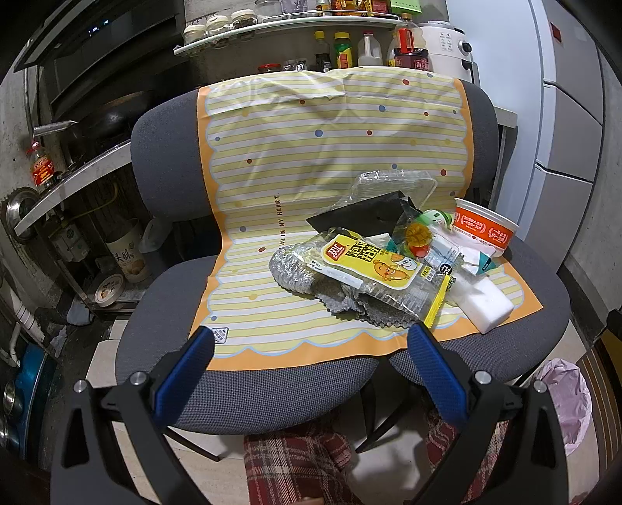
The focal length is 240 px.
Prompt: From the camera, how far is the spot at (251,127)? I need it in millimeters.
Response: That's 399 mm.

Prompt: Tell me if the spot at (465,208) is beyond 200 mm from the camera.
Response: yes

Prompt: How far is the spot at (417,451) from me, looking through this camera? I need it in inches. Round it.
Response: 19 in.

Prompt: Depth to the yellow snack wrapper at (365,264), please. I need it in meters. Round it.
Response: Roughly 0.29 m from the viewpoint.

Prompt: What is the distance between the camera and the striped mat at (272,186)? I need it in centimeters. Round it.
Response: Roughly 46 cm.

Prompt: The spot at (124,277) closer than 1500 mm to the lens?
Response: yes

